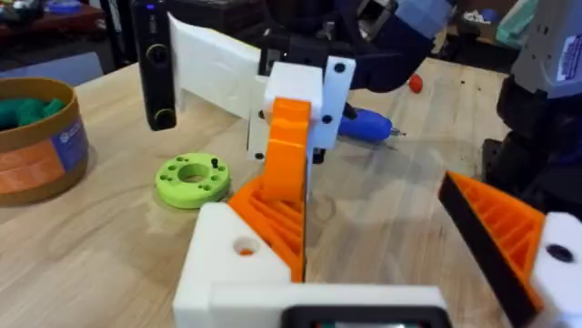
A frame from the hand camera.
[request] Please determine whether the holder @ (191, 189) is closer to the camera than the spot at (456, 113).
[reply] Yes
